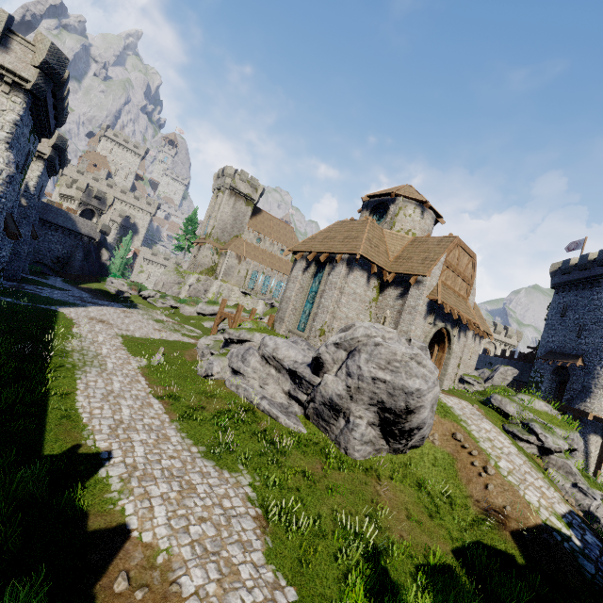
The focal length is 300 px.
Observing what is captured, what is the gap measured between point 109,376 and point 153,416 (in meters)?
4.34

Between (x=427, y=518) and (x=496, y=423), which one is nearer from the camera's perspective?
(x=427, y=518)

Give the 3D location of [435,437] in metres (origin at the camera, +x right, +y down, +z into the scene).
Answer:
(5.88, 5.96, 13.20)

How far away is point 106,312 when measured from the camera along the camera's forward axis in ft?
99.3

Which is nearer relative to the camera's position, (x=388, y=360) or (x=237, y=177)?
(x=388, y=360)

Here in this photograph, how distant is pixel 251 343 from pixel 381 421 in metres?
9.46

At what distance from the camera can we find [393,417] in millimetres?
11953

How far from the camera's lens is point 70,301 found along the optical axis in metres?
30.5

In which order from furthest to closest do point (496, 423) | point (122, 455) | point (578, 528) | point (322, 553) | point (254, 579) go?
point (496, 423)
point (578, 528)
point (122, 455)
point (322, 553)
point (254, 579)

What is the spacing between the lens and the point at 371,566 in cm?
795

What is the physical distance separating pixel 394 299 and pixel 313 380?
24.9 feet

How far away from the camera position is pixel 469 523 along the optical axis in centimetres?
1041

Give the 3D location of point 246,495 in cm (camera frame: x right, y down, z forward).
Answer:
(-167, 585, 911)

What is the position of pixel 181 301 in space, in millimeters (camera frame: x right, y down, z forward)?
(-17979, -71, 45125)

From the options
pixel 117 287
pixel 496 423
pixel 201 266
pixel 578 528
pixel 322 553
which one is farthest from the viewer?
pixel 201 266

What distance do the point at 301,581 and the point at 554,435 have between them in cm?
1513

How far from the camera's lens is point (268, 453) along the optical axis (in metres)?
11.6

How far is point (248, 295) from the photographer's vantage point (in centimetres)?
5500

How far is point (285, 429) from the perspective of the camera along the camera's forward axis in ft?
44.8

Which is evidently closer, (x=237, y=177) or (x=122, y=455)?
(x=122, y=455)

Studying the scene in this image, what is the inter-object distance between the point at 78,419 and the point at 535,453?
796 inches

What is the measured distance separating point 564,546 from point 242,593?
10.0m

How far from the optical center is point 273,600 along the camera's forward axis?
6141mm
